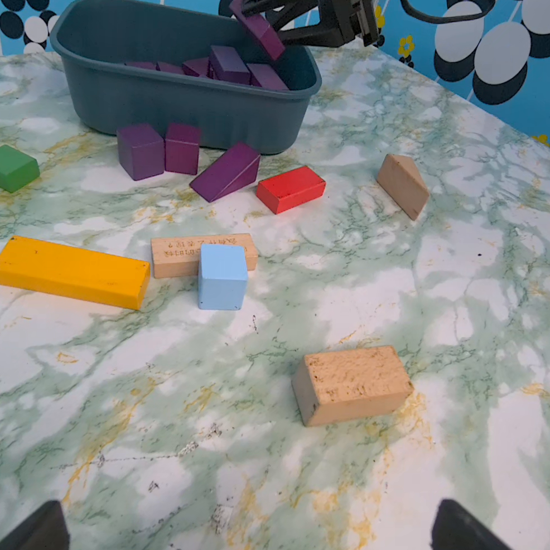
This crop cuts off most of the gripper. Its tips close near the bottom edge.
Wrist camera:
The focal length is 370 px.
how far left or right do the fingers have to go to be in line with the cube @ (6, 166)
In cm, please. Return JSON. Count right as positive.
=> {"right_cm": -18.0}
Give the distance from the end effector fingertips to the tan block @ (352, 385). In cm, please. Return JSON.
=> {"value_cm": 12.9}
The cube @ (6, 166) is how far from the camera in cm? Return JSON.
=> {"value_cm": 28.7}
